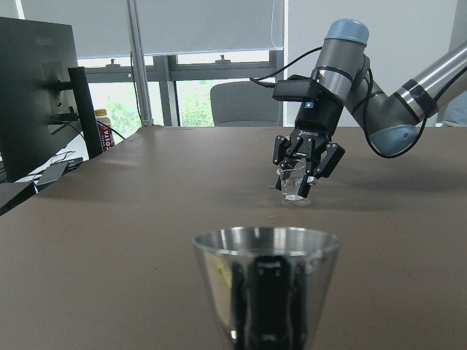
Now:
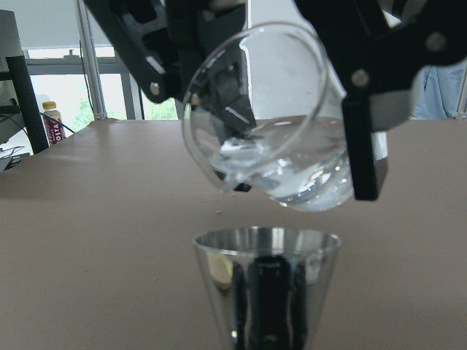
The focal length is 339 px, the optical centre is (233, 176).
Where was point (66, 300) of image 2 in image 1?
[138, 295]
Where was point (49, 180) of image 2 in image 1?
[107, 183]
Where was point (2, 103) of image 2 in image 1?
[62, 111]
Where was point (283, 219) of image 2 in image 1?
[337, 227]
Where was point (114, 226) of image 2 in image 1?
[173, 228]
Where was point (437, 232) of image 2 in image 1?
out of view
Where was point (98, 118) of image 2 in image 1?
[145, 125]
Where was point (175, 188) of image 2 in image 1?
[226, 193]
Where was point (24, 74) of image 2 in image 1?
[84, 84]
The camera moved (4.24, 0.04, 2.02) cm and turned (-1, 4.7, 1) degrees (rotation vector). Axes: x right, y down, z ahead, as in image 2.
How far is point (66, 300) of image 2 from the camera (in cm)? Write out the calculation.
Match in image 1: (138, 295)
Lens distortion: small
With the camera's turn undone = (138, 295) rotated by (1, -4.7, -1) degrees = (110, 293)
Disparity in x = 110 - 66 = 44 px
Pixels from centre = 110 - 233 = -123 px
Depth = (focal length * move right - pixels from centre * move ahead) / disparity = (339 * 4.24 - (-123) * 2.02) / 44 = (1437.36 - (-248.46)) / 44 = 1685.82 / 44 = 38.3 cm
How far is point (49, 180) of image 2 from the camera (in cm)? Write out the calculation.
Match in image 1: (107, 183)
Lens distortion: small
With the camera's turn undone = (107, 183) rotated by (1, -4.7, -1) degrees = (74, 180)
Disparity in x = 74 - 49 = 25 px
Pixels from centre = 74 - 233 = -159 px
Depth = (focal length * move right - pixels from centre * move ahead) / disparity = (339 * 4.24 - (-159) * 2.02) / 25 = (1437.36 - (-321.18)) / 25 = 1758.54 / 25 = 70.3 cm
